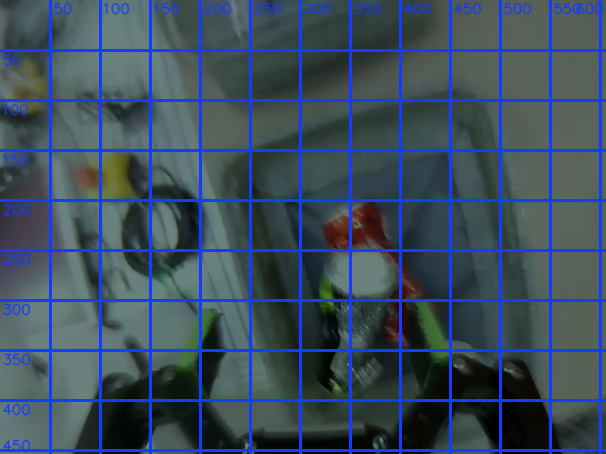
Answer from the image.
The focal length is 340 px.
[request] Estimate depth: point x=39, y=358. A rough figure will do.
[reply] The camera is 54 centimeters from point x=39, y=358.
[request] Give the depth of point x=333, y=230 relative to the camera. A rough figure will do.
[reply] About 28 centimeters.
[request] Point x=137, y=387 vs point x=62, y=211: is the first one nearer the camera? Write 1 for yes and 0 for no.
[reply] 1
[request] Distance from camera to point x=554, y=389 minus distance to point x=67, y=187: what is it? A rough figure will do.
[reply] Depth difference is -28 centimeters.
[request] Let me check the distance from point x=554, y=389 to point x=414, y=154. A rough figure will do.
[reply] They're about 30 centimeters apart.
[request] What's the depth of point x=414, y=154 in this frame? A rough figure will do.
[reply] About 30 centimeters from the camera.
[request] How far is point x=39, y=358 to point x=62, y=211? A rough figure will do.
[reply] Estimated: 32 centimeters.
